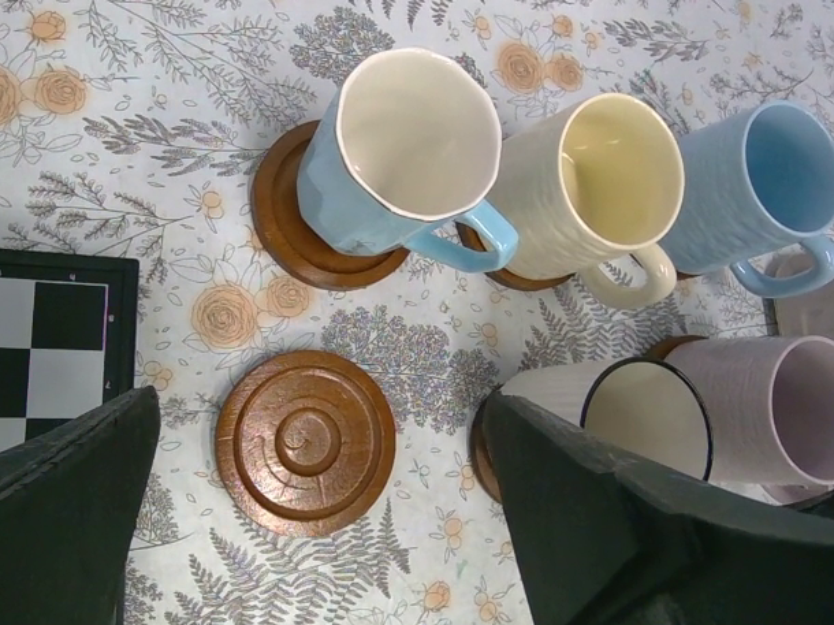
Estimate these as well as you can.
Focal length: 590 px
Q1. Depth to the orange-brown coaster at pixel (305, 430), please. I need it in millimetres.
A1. 351

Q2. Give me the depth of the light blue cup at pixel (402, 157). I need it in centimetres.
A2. 33.8

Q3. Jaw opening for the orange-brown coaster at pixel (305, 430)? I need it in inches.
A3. 4.3

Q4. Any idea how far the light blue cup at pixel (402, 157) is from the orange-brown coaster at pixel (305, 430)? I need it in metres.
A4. 0.169

